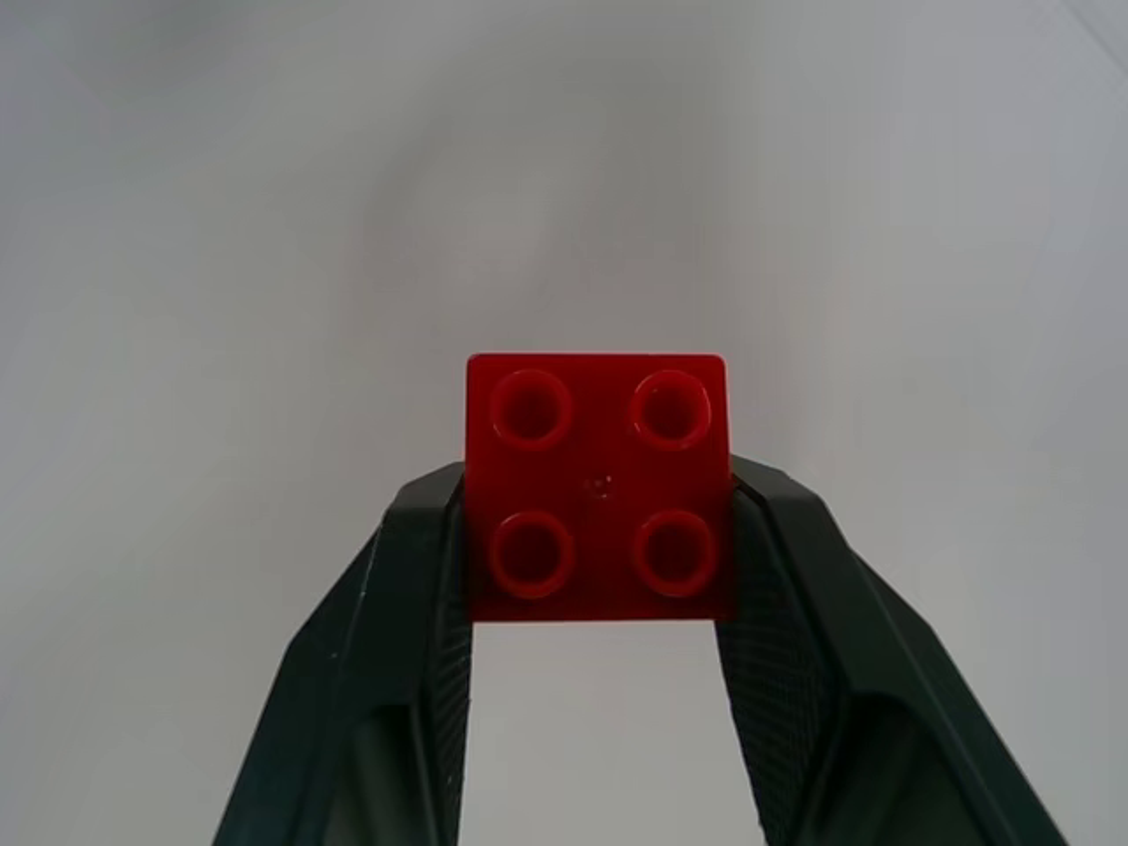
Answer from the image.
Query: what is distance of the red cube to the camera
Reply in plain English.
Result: From where the picture was taken, the red cube is about 8.2 centimeters away.
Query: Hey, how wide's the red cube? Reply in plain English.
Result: A grasp on the red cube requires a jaw opening of about 3.1 centimeters.
